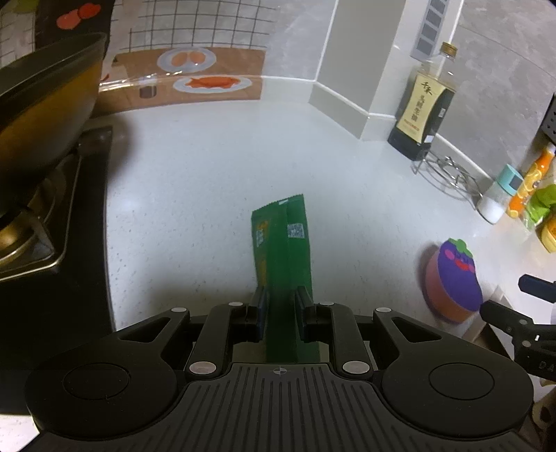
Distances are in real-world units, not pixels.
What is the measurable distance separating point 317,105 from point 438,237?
423 millimetres

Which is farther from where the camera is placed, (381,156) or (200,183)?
(381,156)

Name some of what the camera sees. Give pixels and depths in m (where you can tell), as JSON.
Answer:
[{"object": "flat green snack wrapper", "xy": [281, 243]}, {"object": "black wok", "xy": [45, 115]}, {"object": "stove", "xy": [70, 215], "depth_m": 0.208}]

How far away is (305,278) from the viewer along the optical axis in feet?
0.496

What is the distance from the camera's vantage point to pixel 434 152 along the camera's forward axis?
48.7 centimetres

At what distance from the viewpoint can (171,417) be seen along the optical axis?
40mm

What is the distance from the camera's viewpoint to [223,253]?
0.233m

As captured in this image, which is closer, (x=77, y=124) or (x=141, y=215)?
(x=77, y=124)

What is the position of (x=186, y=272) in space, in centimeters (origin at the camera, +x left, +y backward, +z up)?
(8.0, -21.1, -3.7)

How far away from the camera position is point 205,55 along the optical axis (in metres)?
0.414

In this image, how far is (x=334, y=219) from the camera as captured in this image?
11.71 inches

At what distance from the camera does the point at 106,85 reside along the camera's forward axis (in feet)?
1.154

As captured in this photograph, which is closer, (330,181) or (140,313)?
(140,313)

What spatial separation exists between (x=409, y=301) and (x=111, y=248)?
30.0cm

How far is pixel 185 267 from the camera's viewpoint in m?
0.214

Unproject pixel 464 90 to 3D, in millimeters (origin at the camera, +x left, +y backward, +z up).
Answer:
(-422, -408, 318)

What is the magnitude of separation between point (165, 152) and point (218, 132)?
10.0cm

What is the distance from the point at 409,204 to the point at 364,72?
11.64 inches
